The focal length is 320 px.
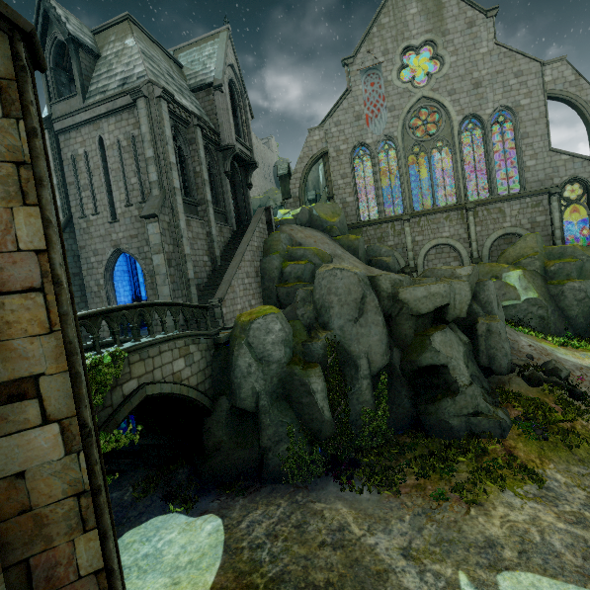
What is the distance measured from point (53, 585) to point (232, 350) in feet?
30.7

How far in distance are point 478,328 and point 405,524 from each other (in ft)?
32.7

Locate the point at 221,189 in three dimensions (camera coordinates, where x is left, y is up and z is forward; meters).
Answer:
(5.23, 7.54, 22.51)

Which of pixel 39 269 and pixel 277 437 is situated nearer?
pixel 39 269

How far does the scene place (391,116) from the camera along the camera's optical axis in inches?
1071

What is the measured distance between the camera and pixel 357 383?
14.1 metres

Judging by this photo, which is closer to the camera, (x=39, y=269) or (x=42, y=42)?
(x=39, y=269)

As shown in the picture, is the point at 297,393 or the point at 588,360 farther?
the point at 588,360

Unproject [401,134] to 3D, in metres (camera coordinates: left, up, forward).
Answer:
(-9.11, 13.66, 27.07)

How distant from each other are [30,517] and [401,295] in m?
13.7

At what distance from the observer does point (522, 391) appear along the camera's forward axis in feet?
49.3

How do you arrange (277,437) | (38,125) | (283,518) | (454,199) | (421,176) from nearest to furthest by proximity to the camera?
(38,125) < (283,518) < (277,437) < (454,199) < (421,176)

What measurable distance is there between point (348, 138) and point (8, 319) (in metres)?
29.9

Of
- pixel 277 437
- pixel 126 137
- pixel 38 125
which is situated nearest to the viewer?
pixel 38 125

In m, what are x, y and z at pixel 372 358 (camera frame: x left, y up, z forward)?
(-3.48, -2.87, 14.37)

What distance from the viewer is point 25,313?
10.9 ft

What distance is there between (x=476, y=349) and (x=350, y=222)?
16.5 metres

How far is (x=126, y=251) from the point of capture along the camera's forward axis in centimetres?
1752

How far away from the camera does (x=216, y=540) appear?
1016cm

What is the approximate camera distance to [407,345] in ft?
48.5

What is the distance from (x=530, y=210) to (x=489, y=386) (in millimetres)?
17178

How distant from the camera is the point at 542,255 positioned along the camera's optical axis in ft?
75.2

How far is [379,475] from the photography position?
473 inches
